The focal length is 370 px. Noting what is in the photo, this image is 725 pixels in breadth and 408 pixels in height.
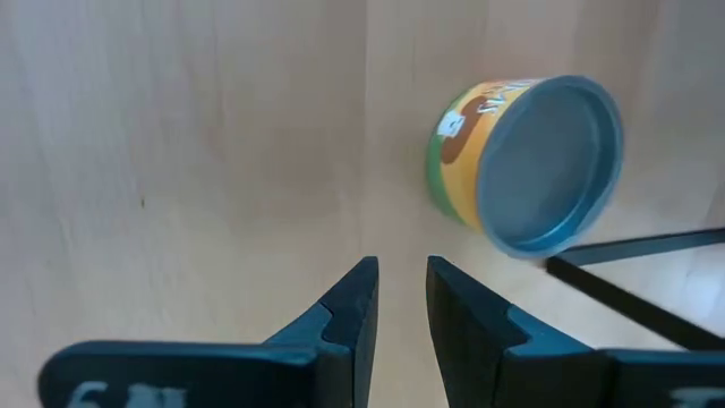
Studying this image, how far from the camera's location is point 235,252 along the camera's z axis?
129mm

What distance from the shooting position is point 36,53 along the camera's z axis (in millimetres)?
95

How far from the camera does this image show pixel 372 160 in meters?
0.14

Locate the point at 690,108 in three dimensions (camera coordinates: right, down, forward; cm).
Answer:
(17.8, -5.5, 19.9)

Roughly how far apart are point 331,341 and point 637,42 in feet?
0.66

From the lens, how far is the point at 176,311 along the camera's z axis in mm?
127

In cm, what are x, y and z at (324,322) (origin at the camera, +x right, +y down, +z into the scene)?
(-0.7, 2.0, 6.5)

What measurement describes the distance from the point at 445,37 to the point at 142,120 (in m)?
0.11

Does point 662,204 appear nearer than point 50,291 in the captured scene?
No

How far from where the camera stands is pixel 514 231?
13.6 centimetres

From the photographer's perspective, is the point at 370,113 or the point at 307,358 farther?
the point at 370,113

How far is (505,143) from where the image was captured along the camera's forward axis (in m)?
0.12

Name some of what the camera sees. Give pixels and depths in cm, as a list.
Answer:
- can (527, 163): 12.9 cm

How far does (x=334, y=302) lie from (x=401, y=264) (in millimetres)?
86

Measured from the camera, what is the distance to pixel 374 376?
0.17 metres

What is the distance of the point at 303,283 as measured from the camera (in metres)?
0.14

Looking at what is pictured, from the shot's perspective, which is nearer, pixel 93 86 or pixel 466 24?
pixel 93 86

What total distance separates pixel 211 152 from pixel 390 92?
2.57 inches
